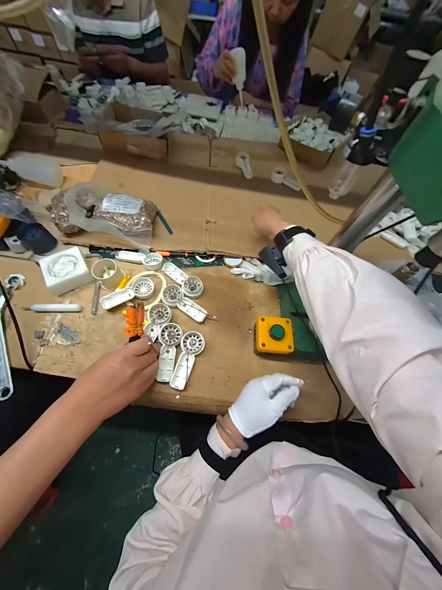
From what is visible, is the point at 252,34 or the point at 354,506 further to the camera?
the point at 252,34

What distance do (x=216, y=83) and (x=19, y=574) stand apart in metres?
2.014

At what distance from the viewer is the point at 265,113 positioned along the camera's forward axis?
3.245 ft

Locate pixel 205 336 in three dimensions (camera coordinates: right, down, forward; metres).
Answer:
(-0.033, 0.089, 0.447)

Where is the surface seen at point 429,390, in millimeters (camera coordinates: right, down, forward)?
(188, 87, 188)

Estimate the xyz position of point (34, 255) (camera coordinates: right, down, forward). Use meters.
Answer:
(-0.449, -0.096, 0.500)

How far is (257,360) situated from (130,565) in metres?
0.341

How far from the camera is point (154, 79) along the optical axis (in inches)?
43.20

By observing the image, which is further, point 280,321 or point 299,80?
point 299,80

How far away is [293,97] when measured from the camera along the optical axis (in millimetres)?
1071

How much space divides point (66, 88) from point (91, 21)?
1.534ft

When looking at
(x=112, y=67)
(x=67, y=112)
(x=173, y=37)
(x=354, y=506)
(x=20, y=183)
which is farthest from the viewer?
(x=173, y=37)

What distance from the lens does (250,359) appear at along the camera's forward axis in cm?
43.6

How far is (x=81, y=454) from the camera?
0.865m

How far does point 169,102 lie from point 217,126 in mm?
268

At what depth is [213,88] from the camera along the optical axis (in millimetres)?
972

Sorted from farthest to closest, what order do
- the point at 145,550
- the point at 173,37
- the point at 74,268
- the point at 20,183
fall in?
the point at 173,37, the point at 20,183, the point at 74,268, the point at 145,550

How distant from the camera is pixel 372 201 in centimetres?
32.7

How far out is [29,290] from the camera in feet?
1.532

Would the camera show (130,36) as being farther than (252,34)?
Yes

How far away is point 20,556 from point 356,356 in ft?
4.051

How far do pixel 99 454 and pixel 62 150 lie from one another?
3.849ft

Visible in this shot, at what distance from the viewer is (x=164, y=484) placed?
333 millimetres
